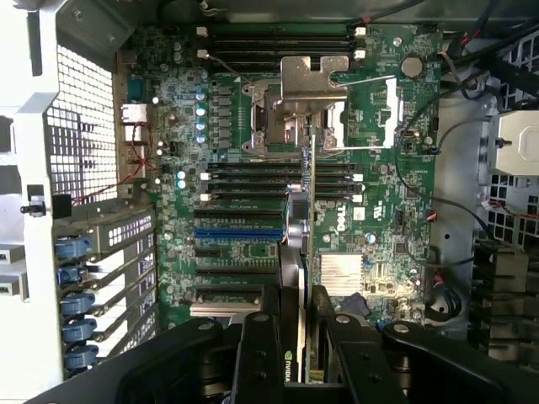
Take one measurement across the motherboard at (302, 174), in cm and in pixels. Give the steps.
Actual size ≈ 28.4 cm
Opposite edges: (151, 177), (433, 172)
Apparent size = √((433 - 151)² + (177 - 172)²) = 282 px
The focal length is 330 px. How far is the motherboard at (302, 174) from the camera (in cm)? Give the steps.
Distance from the camera = focal length × actual size / apparent size = 330 × 28.4 / 282 = 33.2 cm
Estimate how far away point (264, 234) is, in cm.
33.5
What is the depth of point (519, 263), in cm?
26.4
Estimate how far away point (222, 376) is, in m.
0.101
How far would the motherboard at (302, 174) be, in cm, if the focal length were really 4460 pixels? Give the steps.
Distance from the camera = focal length × actual size / apparent size = 4460 × 28.4 / 282 = 449.2 cm
